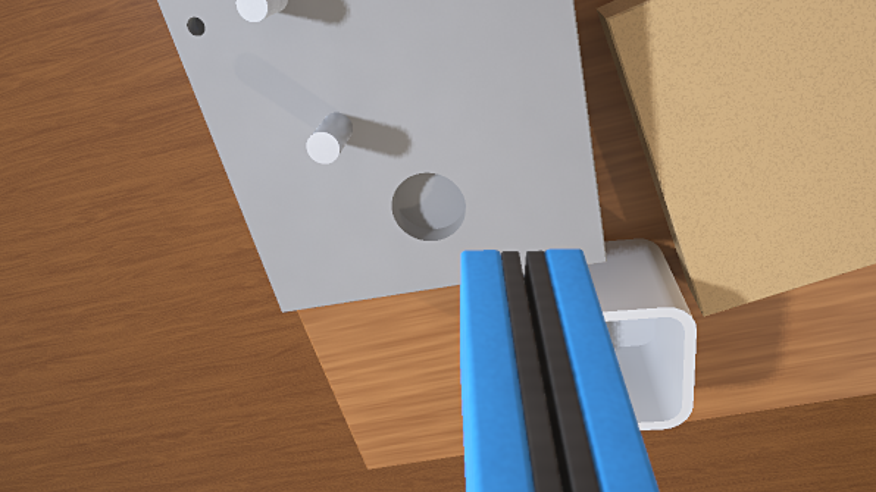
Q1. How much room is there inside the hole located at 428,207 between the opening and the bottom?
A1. 1.0 centimetres

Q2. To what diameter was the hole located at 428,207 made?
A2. 2.7 centimetres

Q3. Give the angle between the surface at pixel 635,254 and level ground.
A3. 90°

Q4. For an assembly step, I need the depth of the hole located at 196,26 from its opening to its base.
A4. 0.7 centimetres

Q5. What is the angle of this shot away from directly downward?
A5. 28°

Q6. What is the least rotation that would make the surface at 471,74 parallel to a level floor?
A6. 0°

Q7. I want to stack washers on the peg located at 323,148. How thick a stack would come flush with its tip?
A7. 2.2 centimetres

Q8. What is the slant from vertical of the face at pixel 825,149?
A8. 90°

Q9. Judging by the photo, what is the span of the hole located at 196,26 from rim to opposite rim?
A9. 0.6 centimetres

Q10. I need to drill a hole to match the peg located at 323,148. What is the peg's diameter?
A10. 1.1 centimetres

